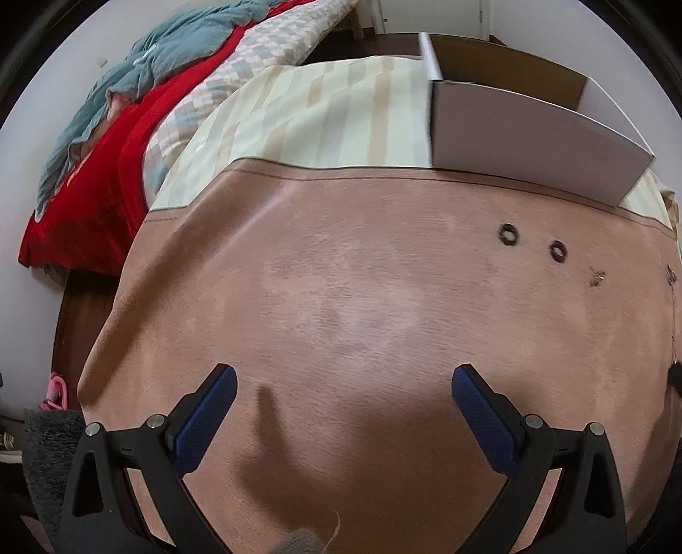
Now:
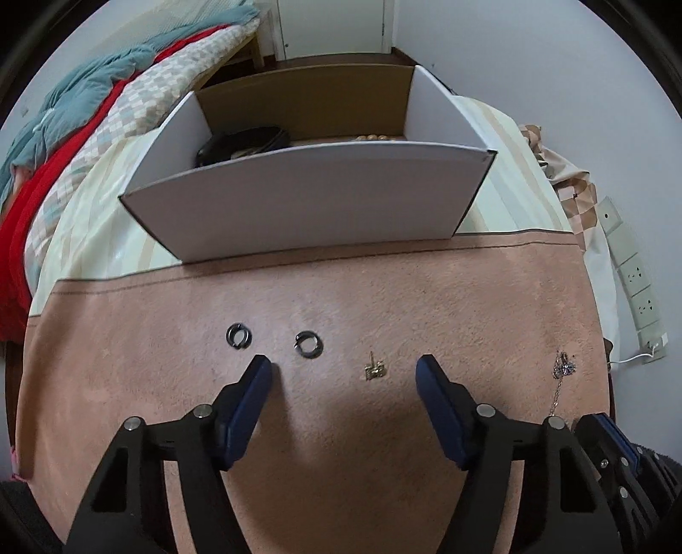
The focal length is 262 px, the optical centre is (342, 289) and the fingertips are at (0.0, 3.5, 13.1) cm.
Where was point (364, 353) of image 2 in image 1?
[586, 266]
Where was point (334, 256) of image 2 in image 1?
[556, 196]
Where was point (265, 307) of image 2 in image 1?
[521, 217]
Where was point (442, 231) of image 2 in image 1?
[612, 200]
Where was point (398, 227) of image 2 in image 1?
[594, 187]
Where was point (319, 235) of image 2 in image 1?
[552, 176]
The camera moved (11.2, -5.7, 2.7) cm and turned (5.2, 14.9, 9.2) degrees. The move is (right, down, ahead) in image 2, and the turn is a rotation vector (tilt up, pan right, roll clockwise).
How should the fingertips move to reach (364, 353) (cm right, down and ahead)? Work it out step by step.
In image 1: (586, 266)
Lens distortion: too large to triangulate
Estimated depth ≈ 12.7 cm
Right of the camera = (x - centre x) * depth / focal length = (364 - 342) * 12.7 / 262 = 1.1 cm
Down from the camera = (y - centre y) * depth / focal length = (353 - 289) * 12.7 / 262 = 3.1 cm
Offset = (right, down, depth) - fingertips = (1.1, 3.1, 12.7) - (0.0, 3.5, 13.1) = (1.1, -0.4, -0.4) cm
If I closed now, would that point be between the fingertips? yes
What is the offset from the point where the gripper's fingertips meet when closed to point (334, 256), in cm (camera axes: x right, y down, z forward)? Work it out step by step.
In image 1: (556, 196)
Lens distortion: too large to triangulate
Estimated depth ≈ 14.9 cm
Right of the camera = (x - centre x) * depth / focal length = (334 - 342) * 14.9 / 262 = -0.5 cm
Down from the camera = (y - centre y) * depth / focal length = (256 - 289) * 14.9 / 262 = -1.9 cm
Offset = (right, down, depth) - fingertips = (-0.5, -1.9, 14.9) - (0.0, 3.5, 13.1) = (-0.5, -5.4, 1.8) cm
If I closed now, would that point be between the fingertips? no
